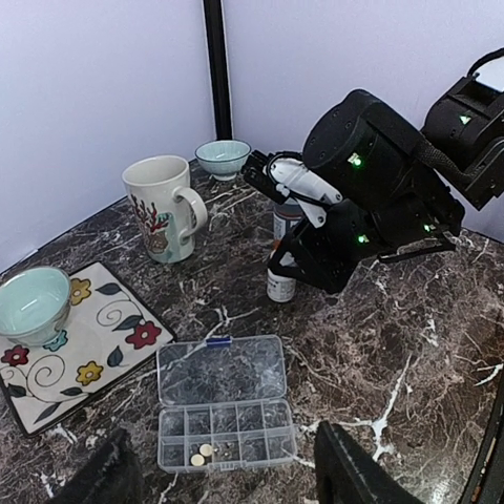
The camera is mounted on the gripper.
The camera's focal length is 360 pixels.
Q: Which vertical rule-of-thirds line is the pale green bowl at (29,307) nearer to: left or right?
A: left
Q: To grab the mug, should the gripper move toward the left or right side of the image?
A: left
